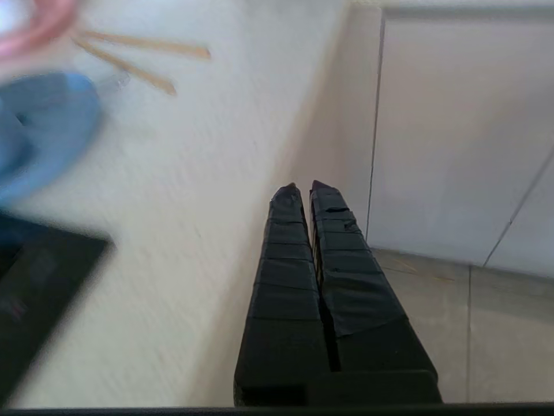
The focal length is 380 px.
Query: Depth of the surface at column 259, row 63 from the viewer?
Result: approximately 0.39 metres
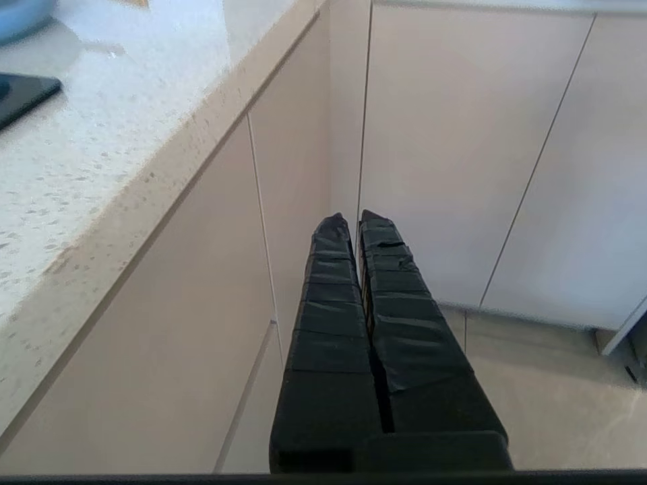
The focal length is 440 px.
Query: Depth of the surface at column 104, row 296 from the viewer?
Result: approximately 0.23 metres
